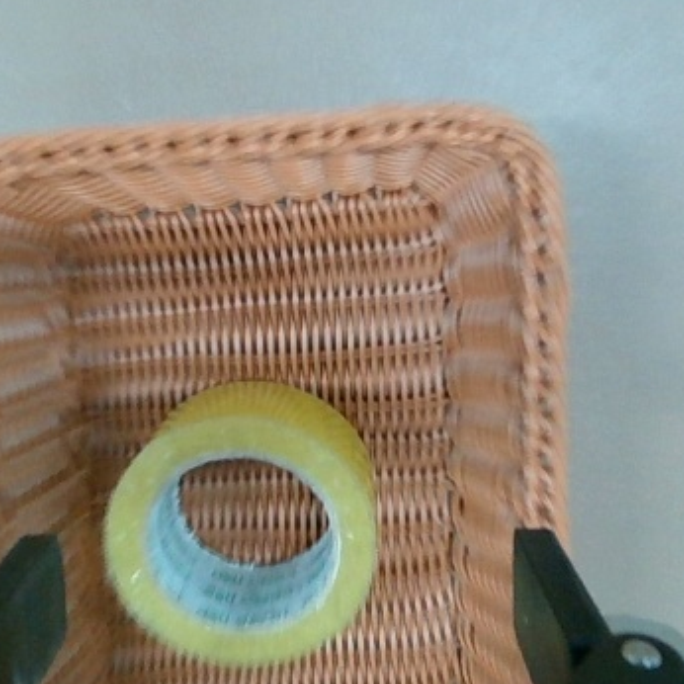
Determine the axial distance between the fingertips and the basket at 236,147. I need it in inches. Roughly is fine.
5 in
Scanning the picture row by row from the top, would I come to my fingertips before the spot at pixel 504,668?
yes
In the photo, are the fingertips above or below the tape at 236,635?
above
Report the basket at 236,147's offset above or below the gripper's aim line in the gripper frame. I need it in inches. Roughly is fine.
up: 4 in
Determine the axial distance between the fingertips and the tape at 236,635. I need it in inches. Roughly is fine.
6 in
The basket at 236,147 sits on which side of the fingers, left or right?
left
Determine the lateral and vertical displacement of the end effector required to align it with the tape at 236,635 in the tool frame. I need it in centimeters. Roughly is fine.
left: 3 cm, down: 11 cm
